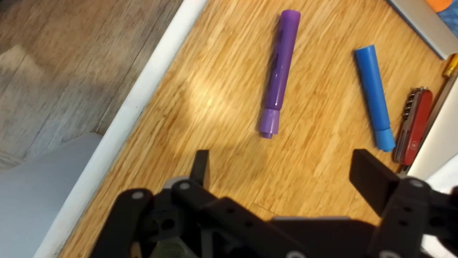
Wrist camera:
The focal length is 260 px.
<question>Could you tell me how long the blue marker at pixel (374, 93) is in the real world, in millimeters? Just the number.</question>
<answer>121</answer>
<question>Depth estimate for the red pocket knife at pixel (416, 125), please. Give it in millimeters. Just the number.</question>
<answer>306</answer>
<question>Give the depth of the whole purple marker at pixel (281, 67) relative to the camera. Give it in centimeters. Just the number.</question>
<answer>24.7</answer>
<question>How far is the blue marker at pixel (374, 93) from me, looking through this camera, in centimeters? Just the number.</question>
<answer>28.5</answer>
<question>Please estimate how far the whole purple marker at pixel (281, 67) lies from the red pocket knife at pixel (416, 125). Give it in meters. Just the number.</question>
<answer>0.187</answer>
